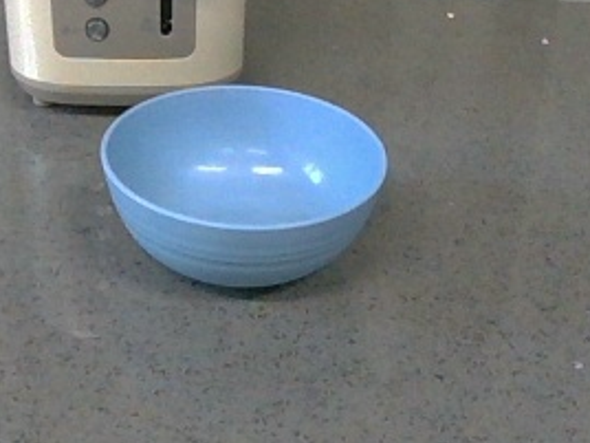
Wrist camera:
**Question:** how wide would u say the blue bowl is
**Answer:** 5.0 inches wide.

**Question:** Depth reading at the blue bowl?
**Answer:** It's about 18.8 inches away.

